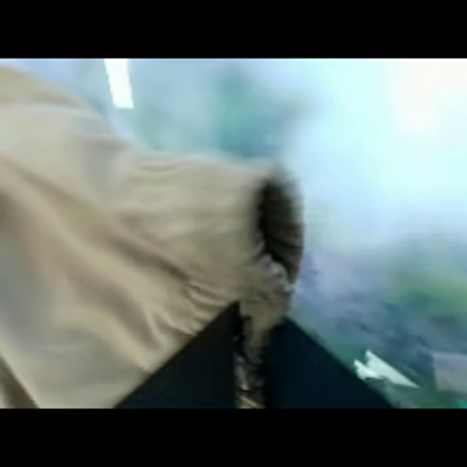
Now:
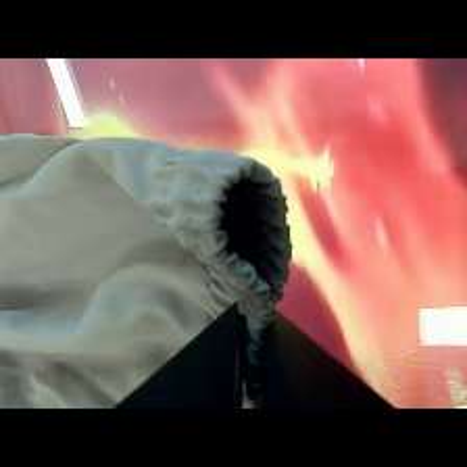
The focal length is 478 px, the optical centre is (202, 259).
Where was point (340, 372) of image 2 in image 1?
on the gripper
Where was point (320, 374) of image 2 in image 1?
on the gripper
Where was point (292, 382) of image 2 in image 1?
on the gripper
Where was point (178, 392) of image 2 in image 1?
on the gripper
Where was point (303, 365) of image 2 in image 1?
on the gripper
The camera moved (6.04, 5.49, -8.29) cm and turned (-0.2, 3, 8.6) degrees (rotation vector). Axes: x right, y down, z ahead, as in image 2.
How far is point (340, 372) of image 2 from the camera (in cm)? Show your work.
Match in image 1: it moves with the camera, so can't triangulate
Depth ≈ 11.5 cm
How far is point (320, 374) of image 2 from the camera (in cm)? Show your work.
Match in image 1: it moves with the camera, so can't triangulate
Depth ≈ 11.3 cm
